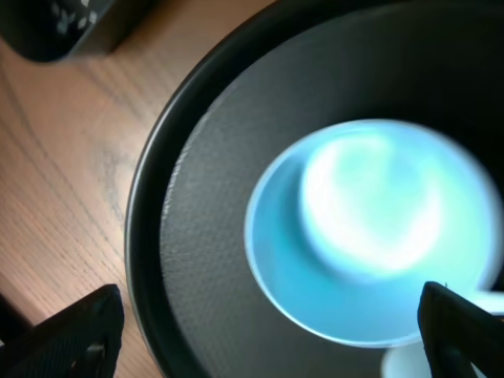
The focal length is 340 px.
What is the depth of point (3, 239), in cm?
26.3
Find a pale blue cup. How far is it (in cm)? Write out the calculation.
Position in the image: (377, 176)
Edge pixels: (274, 305), (469, 155)
Size in the image = √((469 − 274)² + (305 − 155)²) = 246 px
Actual size ≈ 14.4 cm
Depth = focal length × actual size ÷ size in the image = 340 × 14.4 ÷ 246 = 19.9 cm
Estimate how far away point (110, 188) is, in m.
0.24
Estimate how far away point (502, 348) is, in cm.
6.5
